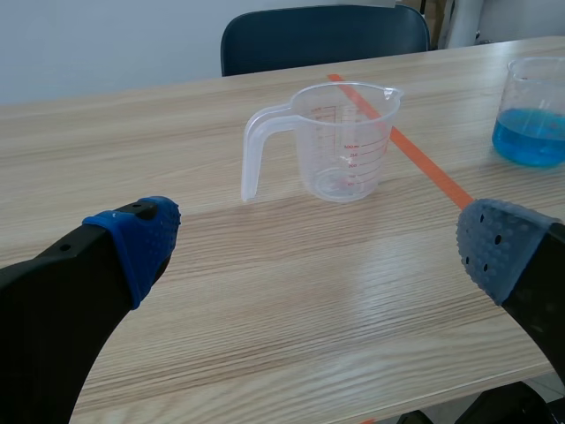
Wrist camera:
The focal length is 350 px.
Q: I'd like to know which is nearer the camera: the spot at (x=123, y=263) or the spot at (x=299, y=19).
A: the spot at (x=123, y=263)
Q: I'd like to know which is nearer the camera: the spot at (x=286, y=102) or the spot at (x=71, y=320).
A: the spot at (x=71, y=320)
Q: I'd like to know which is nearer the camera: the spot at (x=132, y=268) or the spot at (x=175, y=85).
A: the spot at (x=132, y=268)
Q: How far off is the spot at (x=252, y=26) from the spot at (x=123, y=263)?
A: 75.4 cm
